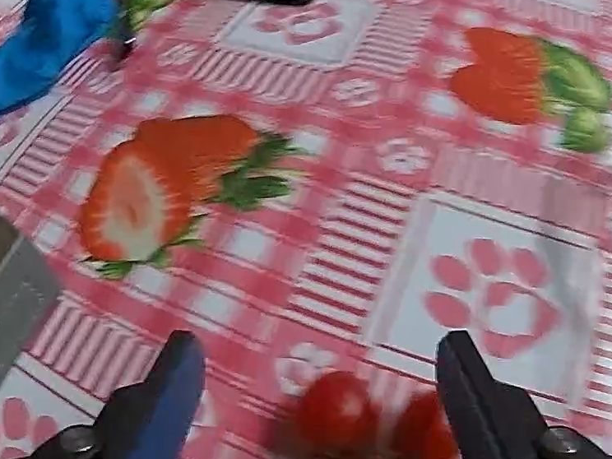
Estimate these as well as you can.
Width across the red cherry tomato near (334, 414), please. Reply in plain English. Side to side, the width of the red cherry tomato near (334, 414) is about 0.022 m.
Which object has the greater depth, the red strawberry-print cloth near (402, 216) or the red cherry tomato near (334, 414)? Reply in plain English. Of the red strawberry-print cloth near (402, 216) and the red cherry tomato near (334, 414), the camera is farther from the red strawberry-print cloth.
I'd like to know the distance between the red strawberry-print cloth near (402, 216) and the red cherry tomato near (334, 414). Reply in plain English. A string stretched from the red strawberry-print cloth near (402, 216) to the red cherry tomato near (334, 414) would measure 0.081 m.
